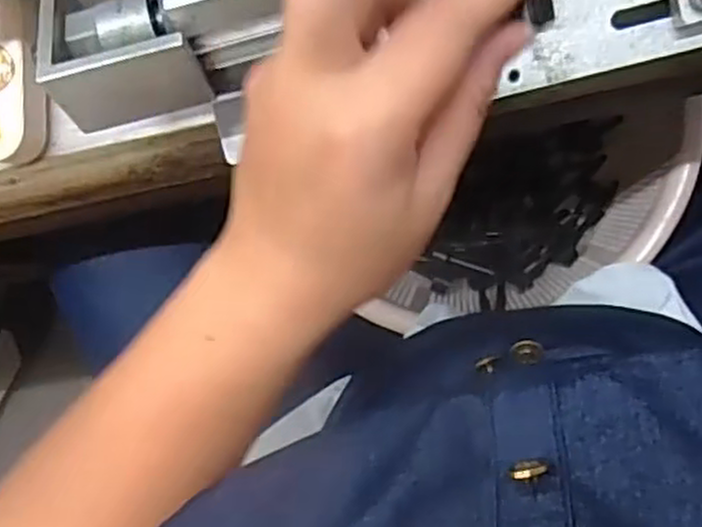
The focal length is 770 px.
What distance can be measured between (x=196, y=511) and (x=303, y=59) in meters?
0.163

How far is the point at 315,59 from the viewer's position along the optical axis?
0.217 meters

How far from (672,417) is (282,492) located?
13.2 centimetres

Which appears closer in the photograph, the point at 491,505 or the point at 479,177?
the point at 491,505

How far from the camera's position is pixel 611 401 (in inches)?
9.65

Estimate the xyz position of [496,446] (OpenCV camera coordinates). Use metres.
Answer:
(0.049, 0.060, 0.251)

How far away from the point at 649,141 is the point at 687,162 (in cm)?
7.2

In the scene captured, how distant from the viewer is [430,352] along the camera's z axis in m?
0.448

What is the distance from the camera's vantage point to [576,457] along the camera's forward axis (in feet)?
0.784

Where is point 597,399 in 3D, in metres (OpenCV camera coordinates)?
(0.081, 0.044, 0.247)

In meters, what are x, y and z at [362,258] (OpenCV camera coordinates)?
(0.004, -0.001, 0.245)

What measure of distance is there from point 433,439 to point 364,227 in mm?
76

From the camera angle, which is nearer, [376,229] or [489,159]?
[376,229]

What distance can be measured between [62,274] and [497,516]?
0.412 meters

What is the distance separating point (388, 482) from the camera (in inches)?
9.67

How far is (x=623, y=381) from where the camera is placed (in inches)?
9.83

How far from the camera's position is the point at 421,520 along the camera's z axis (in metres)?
0.236

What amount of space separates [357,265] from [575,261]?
0.394 meters

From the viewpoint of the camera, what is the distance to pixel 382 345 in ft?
1.604

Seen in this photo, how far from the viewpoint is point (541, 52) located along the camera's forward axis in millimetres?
343
